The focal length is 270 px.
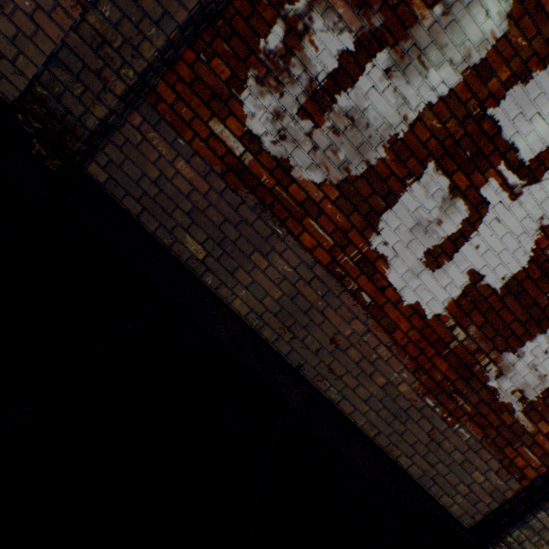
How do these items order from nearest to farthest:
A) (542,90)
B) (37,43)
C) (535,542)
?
(37,43), (542,90), (535,542)

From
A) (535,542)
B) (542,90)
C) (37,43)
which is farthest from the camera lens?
(535,542)

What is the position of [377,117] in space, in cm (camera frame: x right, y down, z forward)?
(72, -110, 192)

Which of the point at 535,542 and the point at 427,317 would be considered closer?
the point at 427,317

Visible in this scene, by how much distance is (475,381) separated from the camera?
2340mm

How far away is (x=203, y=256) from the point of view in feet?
6.83

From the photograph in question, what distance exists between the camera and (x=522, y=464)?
2.51 metres

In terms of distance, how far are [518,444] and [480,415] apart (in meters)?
0.49

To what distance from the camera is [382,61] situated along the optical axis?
73.2 inches

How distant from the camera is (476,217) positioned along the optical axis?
81.6 inches

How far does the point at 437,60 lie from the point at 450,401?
2.63 m

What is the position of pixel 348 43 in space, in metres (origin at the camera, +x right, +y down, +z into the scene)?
(0.50, -1.54, 1.83)

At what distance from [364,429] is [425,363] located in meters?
0.78

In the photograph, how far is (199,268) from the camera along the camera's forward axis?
82.7 inches

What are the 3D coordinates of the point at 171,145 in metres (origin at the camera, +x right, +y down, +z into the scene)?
(-0.72, -0.91, 1.93)

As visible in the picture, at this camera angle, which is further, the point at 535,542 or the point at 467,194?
the point at 535,542

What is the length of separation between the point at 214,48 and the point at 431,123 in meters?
1.57

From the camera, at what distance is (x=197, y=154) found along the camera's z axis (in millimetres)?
1945

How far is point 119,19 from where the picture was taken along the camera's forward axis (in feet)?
5.30

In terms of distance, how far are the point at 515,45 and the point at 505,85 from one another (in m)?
0.24

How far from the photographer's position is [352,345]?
7.38ft

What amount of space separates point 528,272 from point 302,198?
1.89m

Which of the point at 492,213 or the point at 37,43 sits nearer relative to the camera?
the point at 37,43
